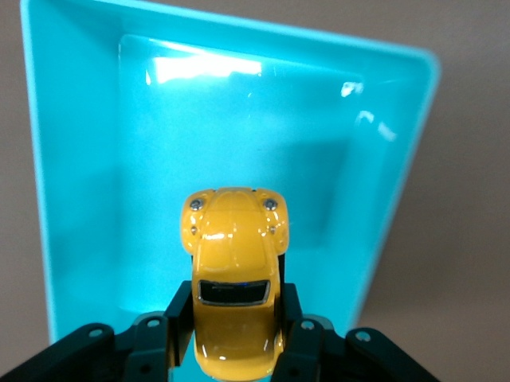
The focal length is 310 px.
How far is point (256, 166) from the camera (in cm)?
30.3
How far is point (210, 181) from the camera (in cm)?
30.8
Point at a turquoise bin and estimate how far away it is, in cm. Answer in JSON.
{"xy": [162, 103], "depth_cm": 28.4}
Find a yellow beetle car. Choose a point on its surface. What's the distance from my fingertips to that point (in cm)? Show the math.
Where the fingertips would meet: at (238, 311), depth ≈ 16.4 cm
Yellow beetle car: at (234, 227), depth ≈ 13.5 cm
Forward = object depth − fingertip depth = 13.5 − 16.4 = -2.9 cm
Right of the fingertips ≈ 0.0 cm
Down from the fingertips ≈ -4.8 cm
Distance = √(forward² + right² + down²) = √((-2.9)² + 0.0² + (-4.8)²) = 5.6 cm
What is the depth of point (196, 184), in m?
0.310
